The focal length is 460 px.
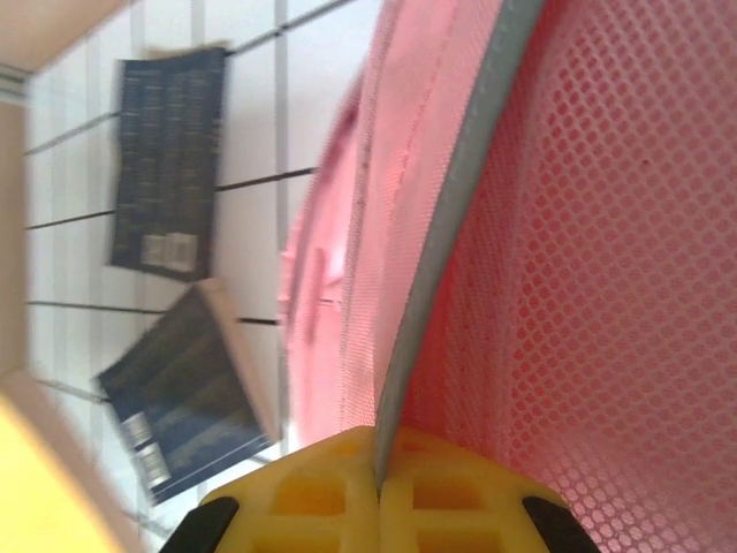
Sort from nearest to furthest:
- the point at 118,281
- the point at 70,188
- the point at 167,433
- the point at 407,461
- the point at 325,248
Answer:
the point at 407,461 → the point at 325,248 → the point at 167,433 → the point at 118,281 → the point at 70,188

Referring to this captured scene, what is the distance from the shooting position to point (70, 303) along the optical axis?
1.733ft

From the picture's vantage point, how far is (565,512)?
59 millimetres

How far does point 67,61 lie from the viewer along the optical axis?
52.6 cm

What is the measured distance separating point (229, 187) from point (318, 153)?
0.10m

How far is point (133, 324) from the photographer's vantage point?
437 millimetres

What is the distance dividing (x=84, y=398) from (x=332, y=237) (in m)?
0.41

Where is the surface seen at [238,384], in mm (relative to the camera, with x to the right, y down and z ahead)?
(-91, 72, 319)

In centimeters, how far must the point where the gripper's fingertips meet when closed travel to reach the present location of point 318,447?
1.9

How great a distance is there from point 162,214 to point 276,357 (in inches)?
6.67

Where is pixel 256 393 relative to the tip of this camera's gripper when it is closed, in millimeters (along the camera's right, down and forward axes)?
(-80, 44, 223)

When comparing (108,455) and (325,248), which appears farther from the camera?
(108,455)

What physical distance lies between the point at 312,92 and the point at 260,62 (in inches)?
2.41

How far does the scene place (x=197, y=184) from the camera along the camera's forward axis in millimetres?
356

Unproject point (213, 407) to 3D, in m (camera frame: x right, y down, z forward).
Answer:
(-0.115, 0.093, 0.337)

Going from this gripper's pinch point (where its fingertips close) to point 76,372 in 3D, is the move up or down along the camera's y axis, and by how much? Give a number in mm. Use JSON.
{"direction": "down", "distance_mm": 71}

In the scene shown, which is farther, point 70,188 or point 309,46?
point 70,188

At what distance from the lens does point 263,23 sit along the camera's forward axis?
319mm

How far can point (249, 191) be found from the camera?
330mm

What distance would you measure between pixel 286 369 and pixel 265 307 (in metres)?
0.05

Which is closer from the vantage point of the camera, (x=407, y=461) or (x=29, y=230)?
(x=407, y=461)

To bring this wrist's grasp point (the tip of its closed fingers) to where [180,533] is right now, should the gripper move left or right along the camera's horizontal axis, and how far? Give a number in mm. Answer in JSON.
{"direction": "left", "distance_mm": 25}

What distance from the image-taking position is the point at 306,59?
0.963 feet

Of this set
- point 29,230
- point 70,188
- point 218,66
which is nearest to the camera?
point 218,66

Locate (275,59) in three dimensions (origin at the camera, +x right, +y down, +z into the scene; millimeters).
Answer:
(-64, -153, 311)

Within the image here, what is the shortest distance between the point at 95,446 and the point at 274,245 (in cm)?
36.0

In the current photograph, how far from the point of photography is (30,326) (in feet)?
2.00
